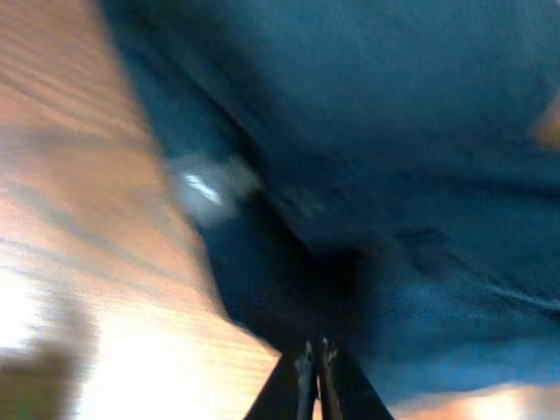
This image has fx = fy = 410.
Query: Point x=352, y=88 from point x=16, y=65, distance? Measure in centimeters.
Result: Looks like 23 cm.
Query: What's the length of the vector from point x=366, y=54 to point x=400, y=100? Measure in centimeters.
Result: The distance is about 5 cm.
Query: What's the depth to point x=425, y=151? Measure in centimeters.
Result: 34 cm.
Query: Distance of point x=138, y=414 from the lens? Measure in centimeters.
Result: It's roughly 27 cm from the lens.
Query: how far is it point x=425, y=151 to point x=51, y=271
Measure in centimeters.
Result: Roughly 29 cm in a straight line.
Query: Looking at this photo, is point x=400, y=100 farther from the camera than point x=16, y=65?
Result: yes
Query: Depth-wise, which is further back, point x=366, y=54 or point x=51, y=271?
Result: Point x=366, y=54, by depth.
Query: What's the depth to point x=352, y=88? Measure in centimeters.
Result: About 33 cm from the camera.
